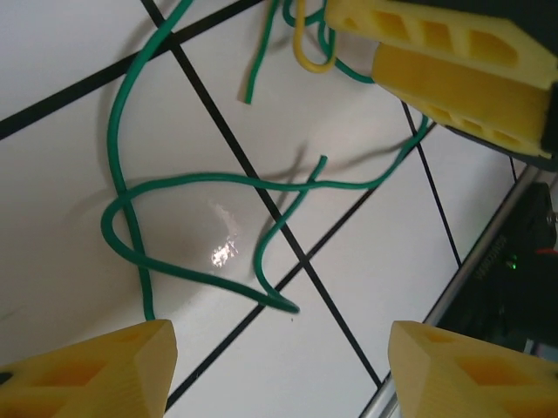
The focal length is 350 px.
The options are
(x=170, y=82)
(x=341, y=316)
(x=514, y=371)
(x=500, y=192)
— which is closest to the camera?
(x=514, y=371)

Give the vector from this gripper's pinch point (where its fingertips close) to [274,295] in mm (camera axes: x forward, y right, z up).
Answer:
(51, -3, -1)

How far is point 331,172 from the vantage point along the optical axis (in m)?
0.159

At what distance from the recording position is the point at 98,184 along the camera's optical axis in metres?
0.104

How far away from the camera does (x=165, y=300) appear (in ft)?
0.392

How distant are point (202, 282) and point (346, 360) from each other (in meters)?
0.097

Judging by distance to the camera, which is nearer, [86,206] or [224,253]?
[86,206]

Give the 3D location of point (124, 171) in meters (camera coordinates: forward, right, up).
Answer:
(0.108, -0.048, 0.013)

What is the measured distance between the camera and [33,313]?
9.8 cm

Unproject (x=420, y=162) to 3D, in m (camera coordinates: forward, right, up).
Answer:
(0.199, 0.083, 0.028)

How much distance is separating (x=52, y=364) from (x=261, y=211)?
3.39 inches

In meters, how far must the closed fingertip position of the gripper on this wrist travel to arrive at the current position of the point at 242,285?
0.043

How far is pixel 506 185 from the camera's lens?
268mm

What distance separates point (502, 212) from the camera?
0.870 feet

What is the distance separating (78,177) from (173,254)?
39 millimetres

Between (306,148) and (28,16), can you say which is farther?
(306,148)

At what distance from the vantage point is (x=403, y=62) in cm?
12.2

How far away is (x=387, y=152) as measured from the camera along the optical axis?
0.181 meters

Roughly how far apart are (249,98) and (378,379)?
0.167 meters

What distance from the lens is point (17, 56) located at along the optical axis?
9.1 centimetres

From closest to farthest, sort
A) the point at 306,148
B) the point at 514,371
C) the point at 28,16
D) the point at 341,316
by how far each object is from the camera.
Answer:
the point at 514,371
the point at 28,16
the point at 306,148
the point at 341,316

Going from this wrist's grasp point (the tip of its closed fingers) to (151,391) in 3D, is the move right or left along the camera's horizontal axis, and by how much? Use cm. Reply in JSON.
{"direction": "left", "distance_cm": 3.1}

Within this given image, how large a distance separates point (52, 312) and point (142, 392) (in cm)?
4.6

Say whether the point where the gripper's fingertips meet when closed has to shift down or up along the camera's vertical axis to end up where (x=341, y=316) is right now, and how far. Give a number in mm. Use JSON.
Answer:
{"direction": "down", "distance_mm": 19}

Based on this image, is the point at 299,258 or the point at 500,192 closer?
the point at 299,258

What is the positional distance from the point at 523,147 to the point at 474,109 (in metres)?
0.019

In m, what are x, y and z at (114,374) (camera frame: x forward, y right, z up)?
(0.065, -0.031, -0.031)
